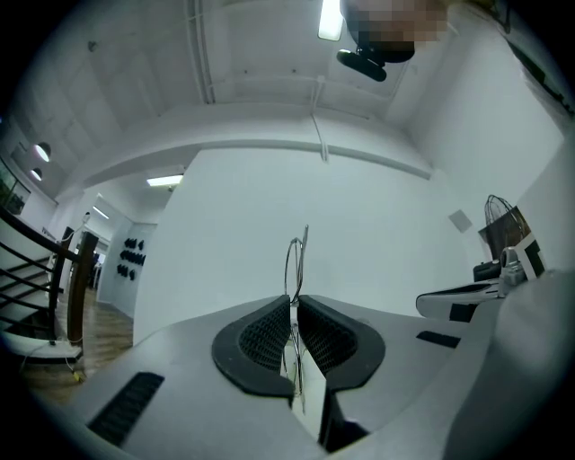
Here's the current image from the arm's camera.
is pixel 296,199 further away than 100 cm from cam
No
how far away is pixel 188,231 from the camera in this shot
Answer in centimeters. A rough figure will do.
60 cm
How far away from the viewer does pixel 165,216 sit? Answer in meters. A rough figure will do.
0.63 m
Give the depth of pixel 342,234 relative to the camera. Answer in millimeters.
651 mm
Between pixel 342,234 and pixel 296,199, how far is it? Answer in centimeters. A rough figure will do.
30 cm
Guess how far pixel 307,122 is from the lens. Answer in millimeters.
1143 mm
